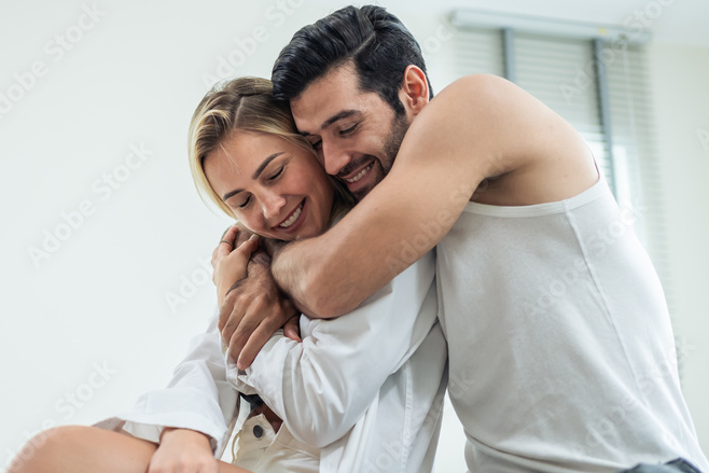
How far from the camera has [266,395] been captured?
119 centimetres

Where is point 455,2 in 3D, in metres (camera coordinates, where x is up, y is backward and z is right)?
(0.99, -3.68, 0.43)

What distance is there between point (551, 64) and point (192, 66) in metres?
1.58

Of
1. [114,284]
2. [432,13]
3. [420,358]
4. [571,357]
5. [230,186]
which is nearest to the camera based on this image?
[571,357]

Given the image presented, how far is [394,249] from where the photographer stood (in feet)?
3.69

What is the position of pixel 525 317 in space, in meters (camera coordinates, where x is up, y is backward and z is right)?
(-0.10, -1.09, 0.22)

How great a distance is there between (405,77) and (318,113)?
18 cm

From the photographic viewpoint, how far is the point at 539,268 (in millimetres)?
1110

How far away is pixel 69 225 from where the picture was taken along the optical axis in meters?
3.09

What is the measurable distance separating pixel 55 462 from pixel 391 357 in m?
0.44

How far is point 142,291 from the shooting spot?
10.2 feet

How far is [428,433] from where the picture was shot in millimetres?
1257

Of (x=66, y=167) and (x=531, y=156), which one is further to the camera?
(x=66, y=167)

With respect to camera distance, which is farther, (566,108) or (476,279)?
(566,108)

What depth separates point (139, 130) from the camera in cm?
325

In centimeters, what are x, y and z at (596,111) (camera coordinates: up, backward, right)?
(55, -383, 107)

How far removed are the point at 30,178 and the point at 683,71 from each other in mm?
2920

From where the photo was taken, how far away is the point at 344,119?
4.73ft

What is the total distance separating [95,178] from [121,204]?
135 millimetres

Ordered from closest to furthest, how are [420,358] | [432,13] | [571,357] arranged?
[571,357] → [420,358] → [432,13]

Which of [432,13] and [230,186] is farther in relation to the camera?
[432,13]

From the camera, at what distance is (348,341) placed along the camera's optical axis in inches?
44.7

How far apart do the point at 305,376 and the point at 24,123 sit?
239 cm
